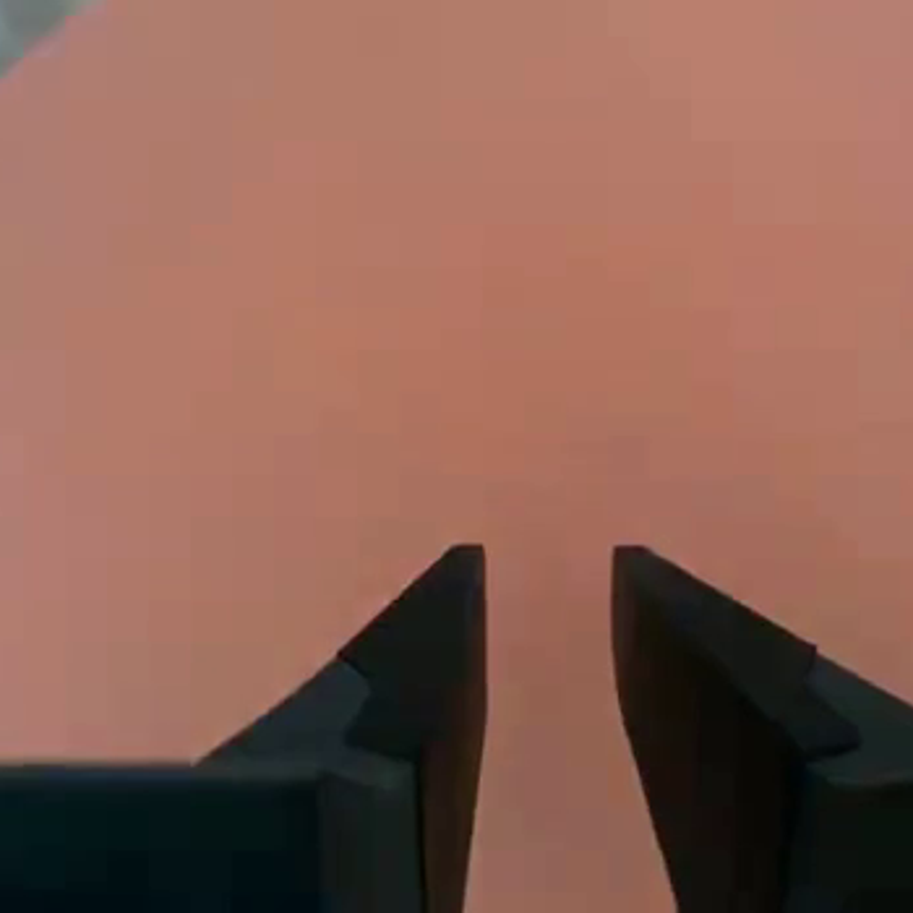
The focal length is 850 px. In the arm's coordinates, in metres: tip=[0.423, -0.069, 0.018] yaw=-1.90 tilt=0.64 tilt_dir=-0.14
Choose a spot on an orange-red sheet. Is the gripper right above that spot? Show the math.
Orange-red sheet: pixel (546, 496)
Spot straight below the gripper: (572, 606)
Error right in the picture ≈ -0.004 m
Error up in the picture ≈ 0.018 m
Picture right, in the arm's axes = (cos(yaw), sin(yaw)) = (cos(-1.90), sin(-1.90)) = (-0.323, -0.946)
Picture up, in the arm's axes = (-sin(yaw), cos(yaw)) = (0.946, -0.323)
Move = error right × picture right + error up × picture up = -0.004 × (-0.323, -0.946) + 0.018 × (0.946, -0.323) = (0.018, -0.002) m
New position = tip + move = (0.423, -0.069) + (0.018, -0.002) = (0.441, -0.071) m
Length of the move = √(0.018² + (-0.002)²) = 0.018 m
Lined up (within 0.02 m)? 0.018 < 0.02, so yes
